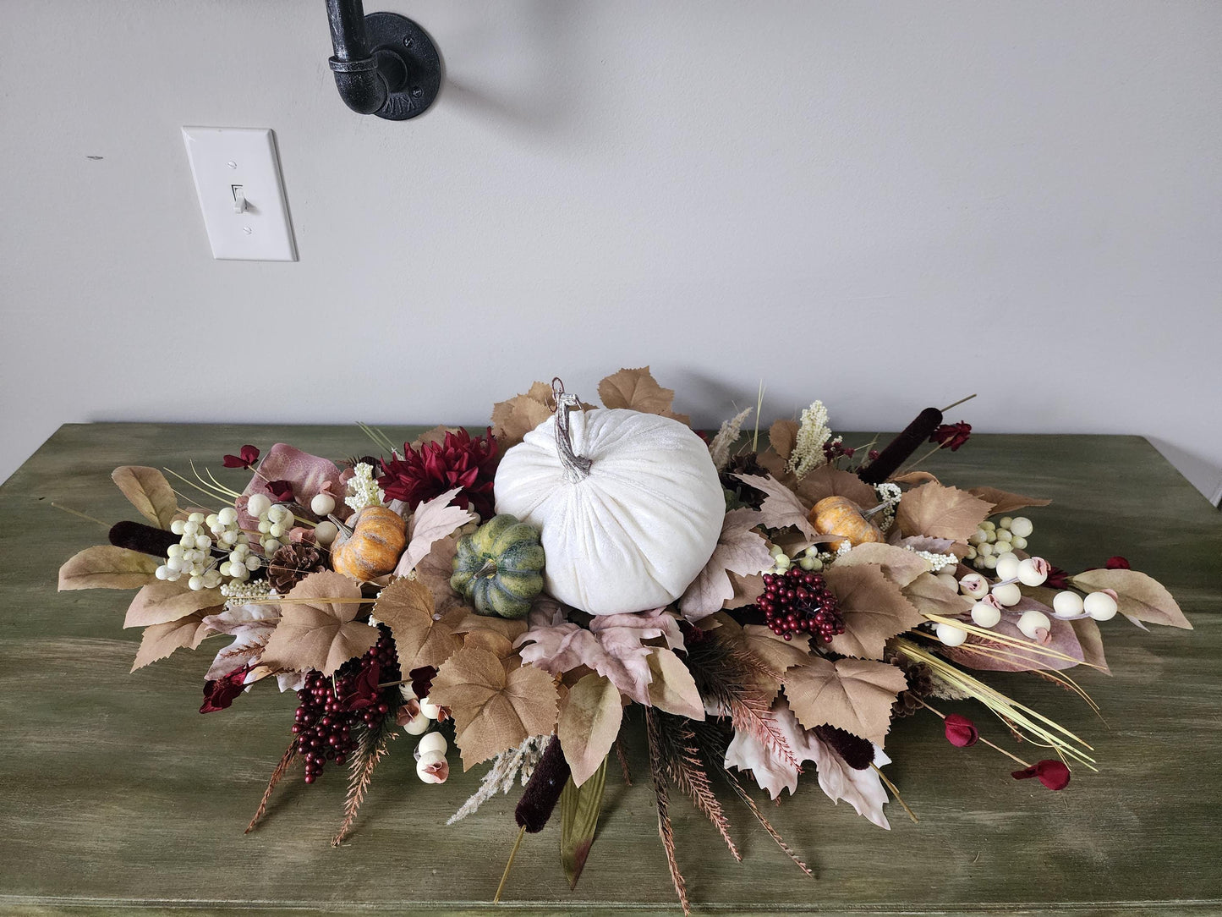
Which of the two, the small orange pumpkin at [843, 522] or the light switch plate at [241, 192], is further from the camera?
The light switch plate.
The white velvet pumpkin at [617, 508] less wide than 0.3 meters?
Yes.
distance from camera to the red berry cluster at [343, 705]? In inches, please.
About 20.8 inches.
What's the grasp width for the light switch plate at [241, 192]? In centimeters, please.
About 7.4 centimeters.
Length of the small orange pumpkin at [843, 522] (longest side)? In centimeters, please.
About 5.9 centimeters.
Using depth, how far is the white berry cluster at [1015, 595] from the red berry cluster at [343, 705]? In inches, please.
About 18.2 inches.
